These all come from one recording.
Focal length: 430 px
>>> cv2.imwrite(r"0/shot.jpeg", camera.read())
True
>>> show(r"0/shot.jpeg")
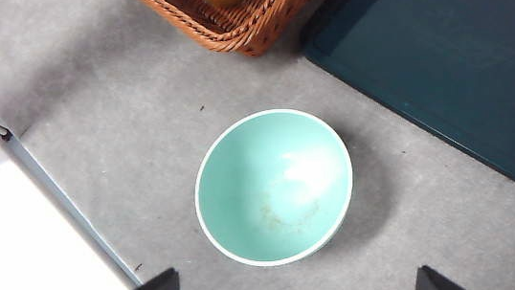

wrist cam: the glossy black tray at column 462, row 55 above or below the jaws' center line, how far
3.6 centimeters up
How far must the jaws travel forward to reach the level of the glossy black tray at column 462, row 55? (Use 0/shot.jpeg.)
26.9 centimeters
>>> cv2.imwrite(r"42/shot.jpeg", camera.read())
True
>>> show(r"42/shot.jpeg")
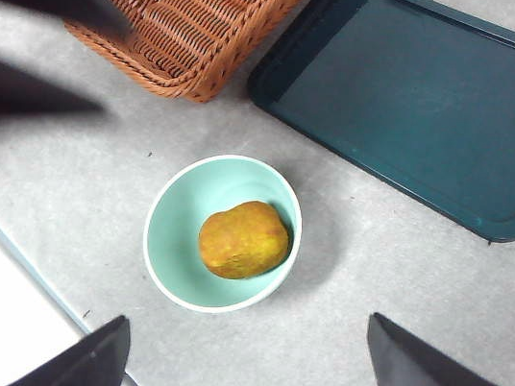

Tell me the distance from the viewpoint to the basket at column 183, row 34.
45.0 centimeters
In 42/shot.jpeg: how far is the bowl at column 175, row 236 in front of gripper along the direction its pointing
22.3 centimeters
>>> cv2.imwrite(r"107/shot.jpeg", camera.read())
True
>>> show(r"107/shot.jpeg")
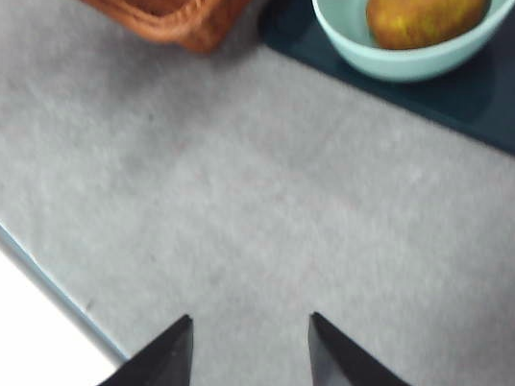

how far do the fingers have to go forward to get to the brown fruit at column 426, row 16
18.7 centimeters
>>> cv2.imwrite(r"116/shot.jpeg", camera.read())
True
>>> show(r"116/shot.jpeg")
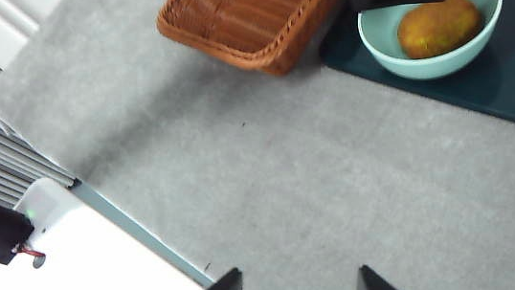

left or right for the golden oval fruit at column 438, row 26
right
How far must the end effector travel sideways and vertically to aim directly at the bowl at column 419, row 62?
10.2 centimeters right, 3.1 centimeters up
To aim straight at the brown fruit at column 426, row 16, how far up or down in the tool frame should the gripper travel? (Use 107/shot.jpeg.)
9.4 centimeters up
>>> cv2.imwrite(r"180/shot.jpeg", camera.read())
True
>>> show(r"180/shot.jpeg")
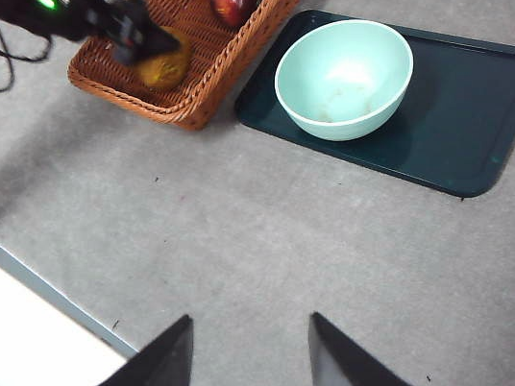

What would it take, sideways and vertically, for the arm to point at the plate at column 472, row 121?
19.9 centimeters right, 1.7 centimeters up
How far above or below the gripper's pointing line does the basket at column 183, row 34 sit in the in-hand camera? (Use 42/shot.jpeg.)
9.3 centimeters up
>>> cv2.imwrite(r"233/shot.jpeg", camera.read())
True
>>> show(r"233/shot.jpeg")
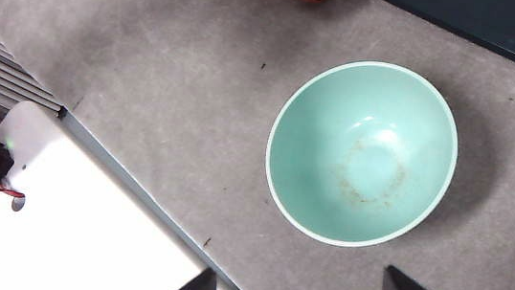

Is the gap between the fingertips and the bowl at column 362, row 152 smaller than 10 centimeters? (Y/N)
N
